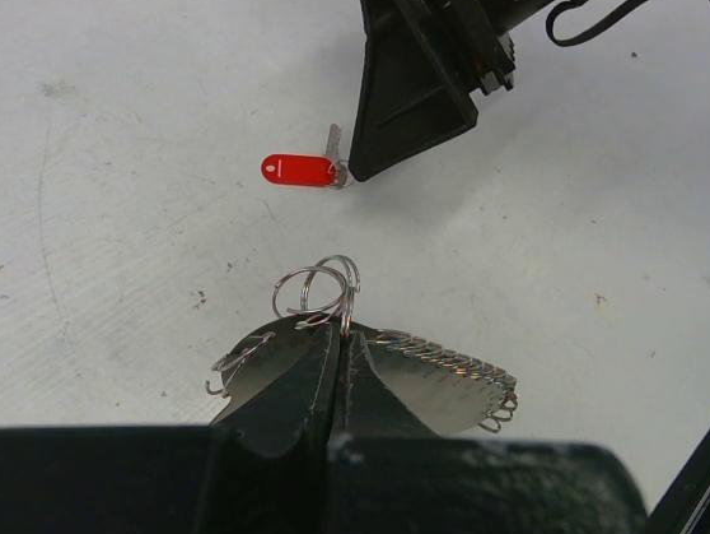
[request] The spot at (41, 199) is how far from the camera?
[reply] 29.7 cm.
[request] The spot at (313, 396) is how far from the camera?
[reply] 9.1 cm.
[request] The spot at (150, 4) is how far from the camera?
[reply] 37.4 cm.
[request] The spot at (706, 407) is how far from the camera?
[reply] 32.3 cm.
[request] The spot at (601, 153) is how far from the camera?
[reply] 39.7 cm.
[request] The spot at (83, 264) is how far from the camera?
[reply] 28.5 cm.
